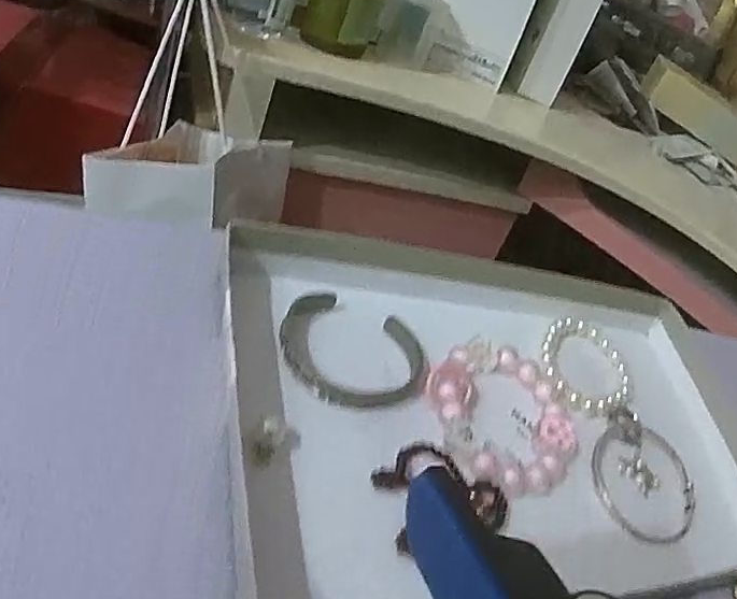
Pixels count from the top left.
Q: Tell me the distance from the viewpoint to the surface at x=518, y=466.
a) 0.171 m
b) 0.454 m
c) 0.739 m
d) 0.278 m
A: d
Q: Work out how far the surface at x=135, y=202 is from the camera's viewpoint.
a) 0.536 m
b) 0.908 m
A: a
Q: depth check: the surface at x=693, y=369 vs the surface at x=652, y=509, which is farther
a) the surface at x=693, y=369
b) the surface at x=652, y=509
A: a
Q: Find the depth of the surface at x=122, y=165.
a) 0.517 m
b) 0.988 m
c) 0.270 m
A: a
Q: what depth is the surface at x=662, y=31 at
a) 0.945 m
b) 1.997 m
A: a
